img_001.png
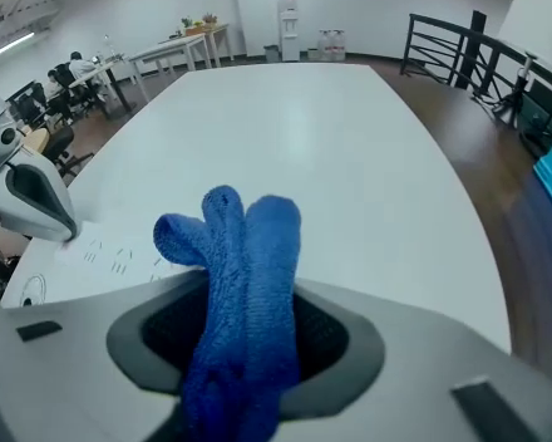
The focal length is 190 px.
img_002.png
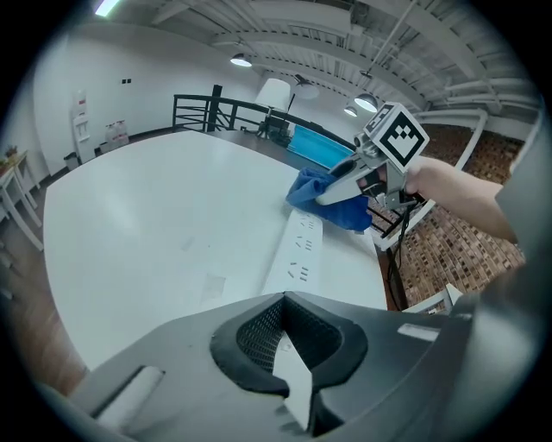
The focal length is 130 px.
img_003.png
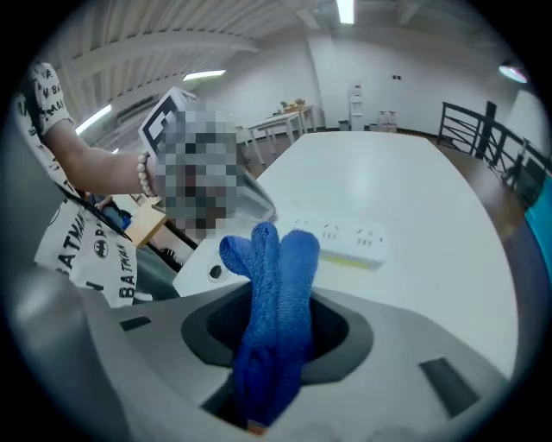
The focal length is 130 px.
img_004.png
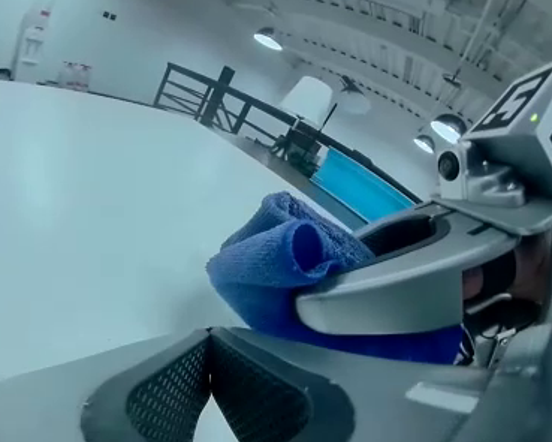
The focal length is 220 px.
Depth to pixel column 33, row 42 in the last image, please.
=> roughly 1.143 m
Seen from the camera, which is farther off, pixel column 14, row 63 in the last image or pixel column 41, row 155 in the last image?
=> pixel column 14, row 63 in the last image
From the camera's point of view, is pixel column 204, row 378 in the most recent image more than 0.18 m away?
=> no
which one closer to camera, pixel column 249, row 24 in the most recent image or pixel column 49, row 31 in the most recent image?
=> pixel column 49, row 31 in the most recent image
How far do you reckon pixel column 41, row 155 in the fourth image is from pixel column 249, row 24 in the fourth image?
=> roughly 5.122 m
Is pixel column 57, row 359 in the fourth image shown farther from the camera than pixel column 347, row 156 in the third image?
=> no
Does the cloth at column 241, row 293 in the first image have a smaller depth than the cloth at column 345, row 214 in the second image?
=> yes
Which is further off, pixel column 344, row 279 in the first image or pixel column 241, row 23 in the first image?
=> pixel column 241, row 23 in the first image
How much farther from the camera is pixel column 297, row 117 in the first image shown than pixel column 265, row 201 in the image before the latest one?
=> 0.106 m
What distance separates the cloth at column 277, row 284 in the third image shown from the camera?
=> roughly 0.079 m
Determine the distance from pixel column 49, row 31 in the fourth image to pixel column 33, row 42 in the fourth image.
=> roughly 0.343 m
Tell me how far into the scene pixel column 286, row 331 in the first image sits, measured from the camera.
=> roughly 0.076 m
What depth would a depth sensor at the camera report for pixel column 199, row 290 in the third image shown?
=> roughly 0.184 m
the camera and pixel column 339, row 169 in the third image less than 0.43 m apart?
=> yes
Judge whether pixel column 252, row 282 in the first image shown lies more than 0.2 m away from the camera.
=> no
